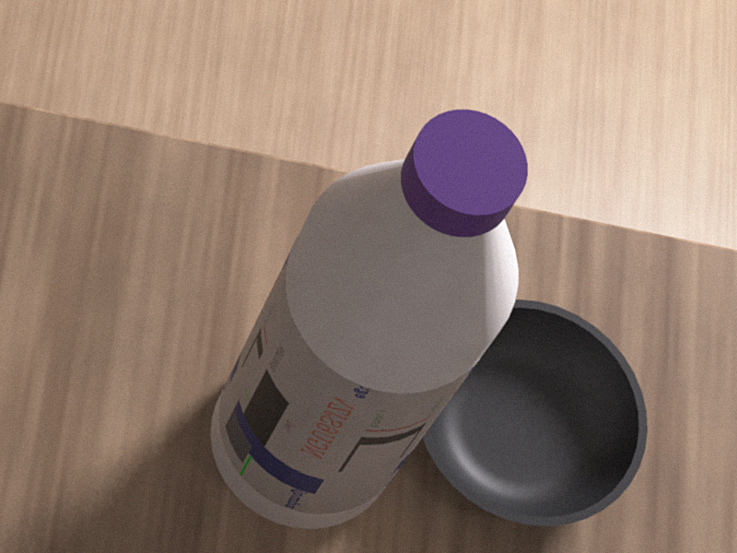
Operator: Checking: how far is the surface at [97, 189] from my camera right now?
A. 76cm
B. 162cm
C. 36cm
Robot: A.
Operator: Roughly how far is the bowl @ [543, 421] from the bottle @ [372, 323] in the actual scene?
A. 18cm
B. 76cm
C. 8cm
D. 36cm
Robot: A.
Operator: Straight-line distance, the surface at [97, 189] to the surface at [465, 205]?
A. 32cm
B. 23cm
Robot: B.
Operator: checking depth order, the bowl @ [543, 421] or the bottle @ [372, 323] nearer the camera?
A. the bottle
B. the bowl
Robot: A.
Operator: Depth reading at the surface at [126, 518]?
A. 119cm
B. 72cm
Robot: B.
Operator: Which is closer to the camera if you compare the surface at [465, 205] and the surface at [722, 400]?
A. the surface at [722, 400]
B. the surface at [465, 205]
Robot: B.
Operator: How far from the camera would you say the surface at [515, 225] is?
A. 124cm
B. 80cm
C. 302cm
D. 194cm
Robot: B.
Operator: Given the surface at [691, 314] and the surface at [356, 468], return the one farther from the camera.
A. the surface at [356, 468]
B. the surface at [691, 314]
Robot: B.
